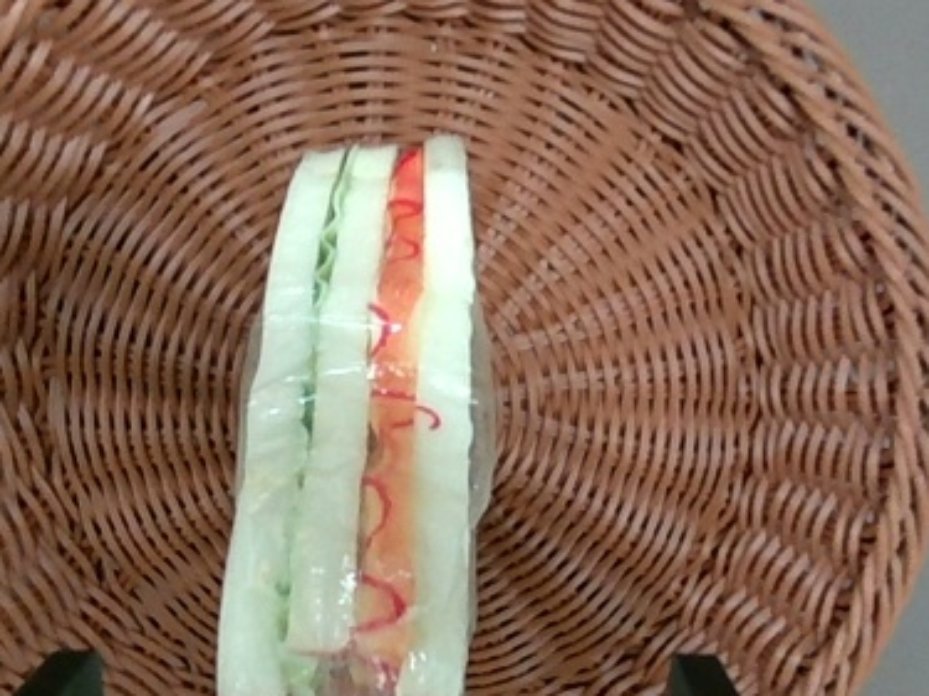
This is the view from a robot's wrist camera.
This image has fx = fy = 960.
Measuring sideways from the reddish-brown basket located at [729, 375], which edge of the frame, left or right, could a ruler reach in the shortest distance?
right
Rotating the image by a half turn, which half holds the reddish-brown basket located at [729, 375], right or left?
left
